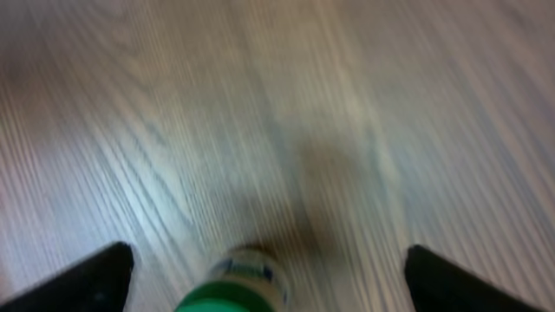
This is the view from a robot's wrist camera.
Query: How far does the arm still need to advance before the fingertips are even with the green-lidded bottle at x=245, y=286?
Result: ~3.9 centimetres
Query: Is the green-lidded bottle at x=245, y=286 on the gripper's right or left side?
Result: Left
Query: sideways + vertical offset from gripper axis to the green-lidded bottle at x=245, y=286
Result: Left 1.6 centimetres, down 6.0 centimetres
